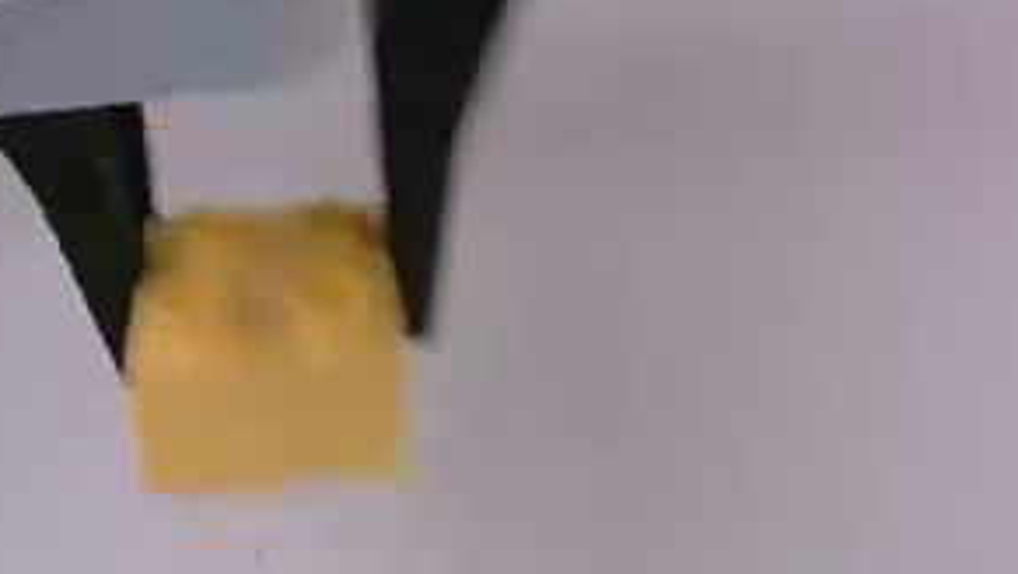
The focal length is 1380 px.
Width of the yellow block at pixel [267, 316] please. 33 mm
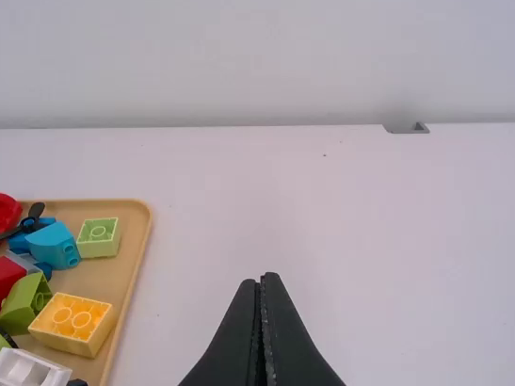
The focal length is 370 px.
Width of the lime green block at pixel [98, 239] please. 37 mm
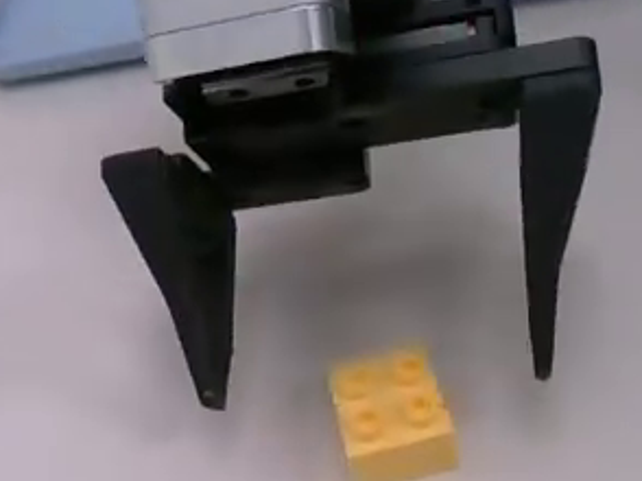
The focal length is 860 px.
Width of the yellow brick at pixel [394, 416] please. 31 mm
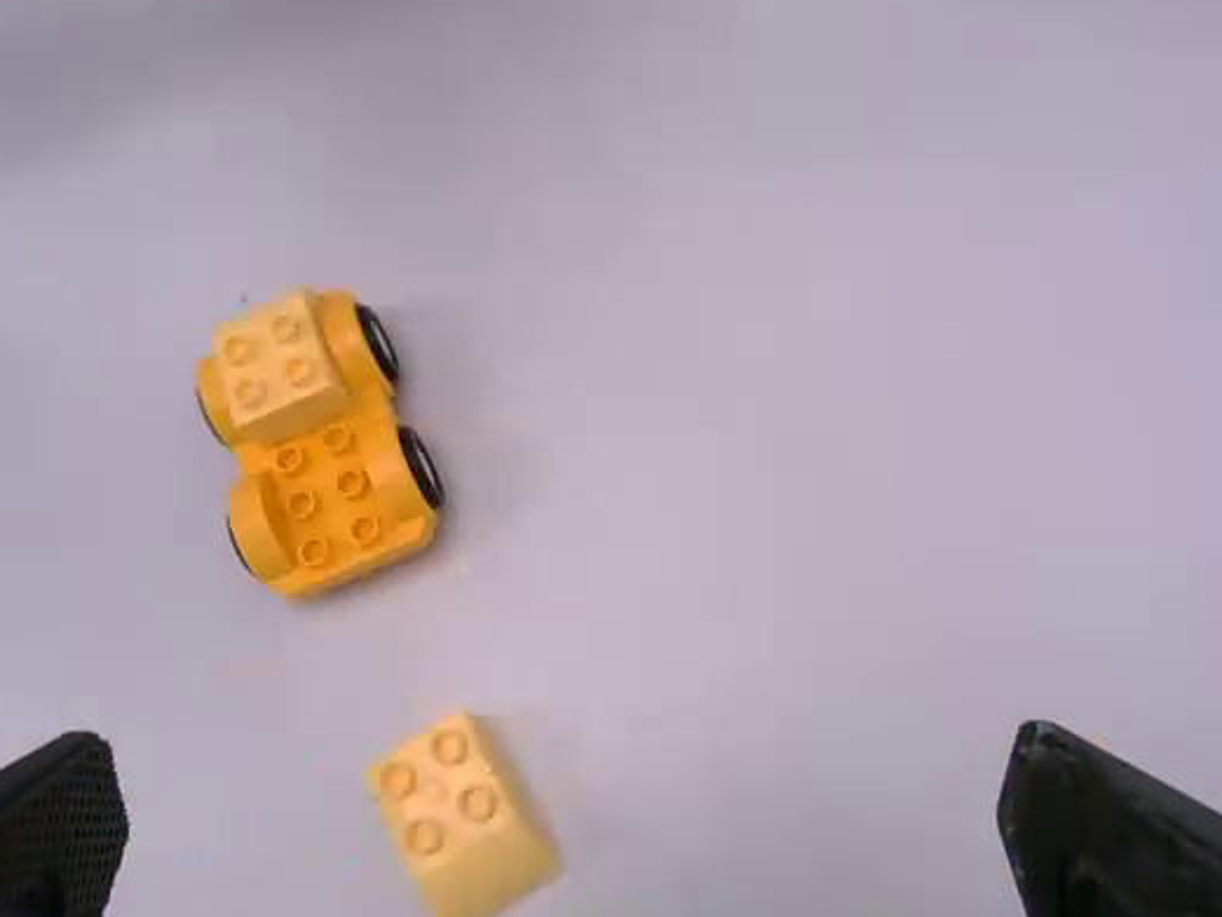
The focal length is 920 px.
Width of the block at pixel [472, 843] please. 34 mm
